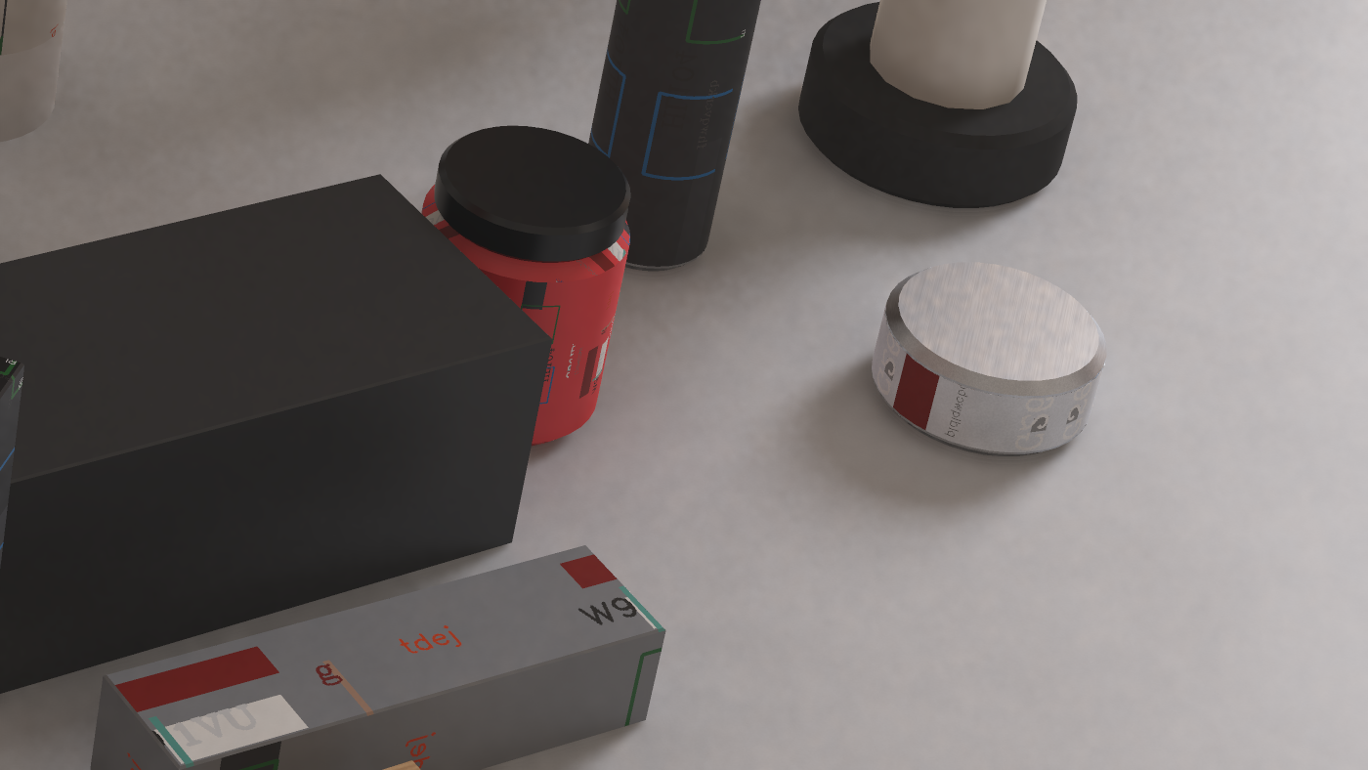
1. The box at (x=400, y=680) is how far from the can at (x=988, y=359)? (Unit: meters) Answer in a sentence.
I get 0.32 m.
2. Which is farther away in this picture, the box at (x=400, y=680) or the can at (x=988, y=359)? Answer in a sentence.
The can is further away.
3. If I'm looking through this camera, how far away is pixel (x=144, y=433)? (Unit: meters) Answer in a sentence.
The depth is 1.47 m.
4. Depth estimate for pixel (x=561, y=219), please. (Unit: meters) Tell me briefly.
Depth: 1.60 m.
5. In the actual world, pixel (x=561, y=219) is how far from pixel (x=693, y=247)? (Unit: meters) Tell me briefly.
0.17 m or so.
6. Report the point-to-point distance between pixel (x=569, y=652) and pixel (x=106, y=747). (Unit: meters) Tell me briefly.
About 0.15 m.
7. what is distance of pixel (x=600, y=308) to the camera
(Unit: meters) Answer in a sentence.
Its depth is about 1.63 m.
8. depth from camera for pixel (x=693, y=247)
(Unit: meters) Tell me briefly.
Roughly 1.76 m from the viewpoint.
